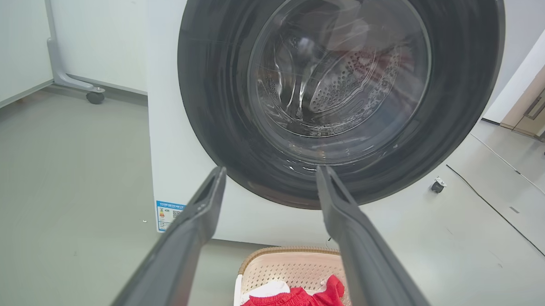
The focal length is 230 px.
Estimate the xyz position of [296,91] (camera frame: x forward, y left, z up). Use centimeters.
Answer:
(41.9, -4.5, 11.2)

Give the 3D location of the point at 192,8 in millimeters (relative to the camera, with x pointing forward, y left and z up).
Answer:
(299, 104, 189)

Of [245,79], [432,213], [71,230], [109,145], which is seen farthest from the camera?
[432,213]

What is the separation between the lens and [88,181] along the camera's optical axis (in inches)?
24.50

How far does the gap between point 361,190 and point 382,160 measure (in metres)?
0.072

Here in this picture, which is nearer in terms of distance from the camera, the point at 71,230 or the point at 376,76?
the point at 376,76

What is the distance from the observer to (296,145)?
445mm

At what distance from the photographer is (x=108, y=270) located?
45.4 cm

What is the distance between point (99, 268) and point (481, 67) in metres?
0.785

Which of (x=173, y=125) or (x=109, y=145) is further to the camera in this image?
(x=109, y=145)

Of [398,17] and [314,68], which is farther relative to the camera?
[314,68]

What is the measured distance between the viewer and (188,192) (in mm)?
500

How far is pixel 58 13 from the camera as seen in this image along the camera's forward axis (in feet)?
2.989

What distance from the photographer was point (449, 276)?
75.8 centimetres

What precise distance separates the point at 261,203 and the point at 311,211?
0.118 meters

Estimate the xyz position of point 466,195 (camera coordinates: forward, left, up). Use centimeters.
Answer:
(132.4, -117.8, -25.9)

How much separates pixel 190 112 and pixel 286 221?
0.330m

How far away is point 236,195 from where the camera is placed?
1.638 ft

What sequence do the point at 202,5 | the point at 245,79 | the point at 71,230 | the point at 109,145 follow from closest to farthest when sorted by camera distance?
the point at 202,5, the point at 245,79, the point at 71,230, the point at 109,145

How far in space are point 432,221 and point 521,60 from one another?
88.4 centimetres

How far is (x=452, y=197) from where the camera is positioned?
1.252 meters

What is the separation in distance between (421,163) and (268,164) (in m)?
0.291

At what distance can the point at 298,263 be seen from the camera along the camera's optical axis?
19.28 inches
